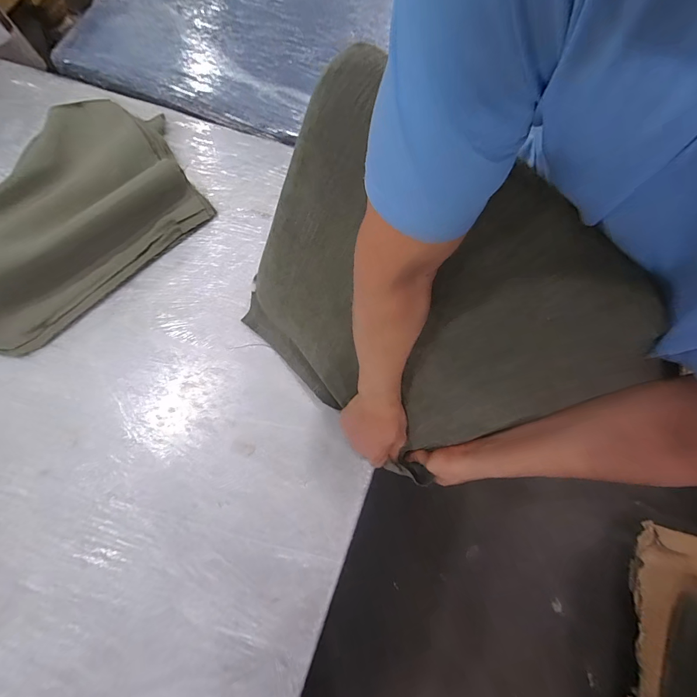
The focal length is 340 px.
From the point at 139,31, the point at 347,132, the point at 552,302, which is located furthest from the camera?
the point at 139,31

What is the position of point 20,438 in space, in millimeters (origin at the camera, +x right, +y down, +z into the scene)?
(-549, 150, 572)

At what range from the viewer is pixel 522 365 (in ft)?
1.23

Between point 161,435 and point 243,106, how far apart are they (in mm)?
710

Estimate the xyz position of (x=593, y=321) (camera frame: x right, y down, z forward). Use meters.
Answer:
(0.228, -0.025, 0.318)

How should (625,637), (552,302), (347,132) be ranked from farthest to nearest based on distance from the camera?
(625,637)
(347,132)
(552,302)

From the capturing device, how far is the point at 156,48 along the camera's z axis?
787 millimetres

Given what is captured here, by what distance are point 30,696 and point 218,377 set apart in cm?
50.2

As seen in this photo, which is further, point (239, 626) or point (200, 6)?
point (200, 6)

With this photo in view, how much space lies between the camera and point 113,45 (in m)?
0.80

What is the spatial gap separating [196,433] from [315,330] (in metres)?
0.27

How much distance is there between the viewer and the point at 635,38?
0.14 meters

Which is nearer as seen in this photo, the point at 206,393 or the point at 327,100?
the point at 327,100

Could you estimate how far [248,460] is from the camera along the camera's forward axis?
1.880 feet

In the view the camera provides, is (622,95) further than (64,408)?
No

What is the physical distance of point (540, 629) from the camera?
106.4cm

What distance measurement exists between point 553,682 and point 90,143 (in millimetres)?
1795

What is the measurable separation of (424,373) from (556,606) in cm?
109.7

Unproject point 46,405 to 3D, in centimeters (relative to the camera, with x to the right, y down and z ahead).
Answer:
(-51.7, 9.8, 58.6)

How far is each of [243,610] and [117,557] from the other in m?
0.21

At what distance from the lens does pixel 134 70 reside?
774 mm

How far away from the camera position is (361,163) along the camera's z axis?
370 mm

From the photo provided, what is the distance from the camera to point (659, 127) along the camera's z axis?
0.16 m
